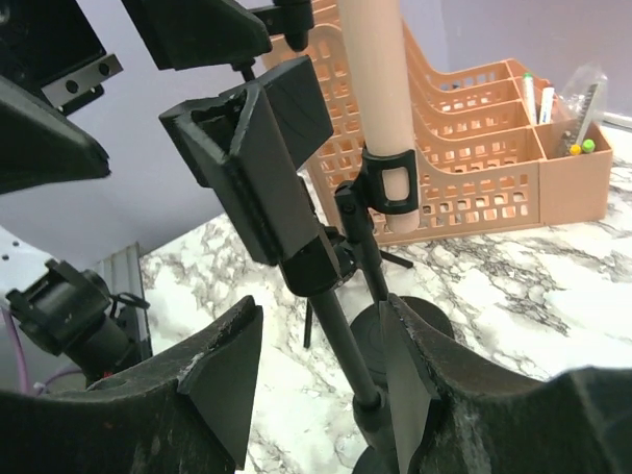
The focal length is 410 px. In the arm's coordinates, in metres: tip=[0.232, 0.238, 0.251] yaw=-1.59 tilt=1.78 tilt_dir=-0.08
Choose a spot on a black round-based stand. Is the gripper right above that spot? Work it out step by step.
Black round-based stand: pixel (367, 330)
Where the gripper would land: (320, 303)
Offset right in the image ≈ -0.021 m, after correcting for the viewing angle (in raw pixels, the point is right of the landing spot)
Offset up in the image ≈ 0.177 m, after correcting for the viewing angle (in raw pixels, the point is below the landing spot)
Image right, in the arm's axes = (cos(yaw), sin(yaw)) = (cos(-1.59), sin(-1.59)) = (-0.019, -1.000)
Image up, in the arm's axes = (-sin(yaw), cos(yaw)) = (1.000, -0.019)
Move = offset right × image right + offset up × image up = -0.021 × (-0.019, -1.000) + 0.177 × (1.000, -0.019) = (0.177, 0.018) m
Goal = tip + move = (0.232, 0.238) + (0.177, 0.018) = (0.409, 0.256) m
Length of the move = √(0.177² + 0.018²) = 0.178 m
Lined up (within 0.02 m)? 0.178 ≥ 0.02, so no
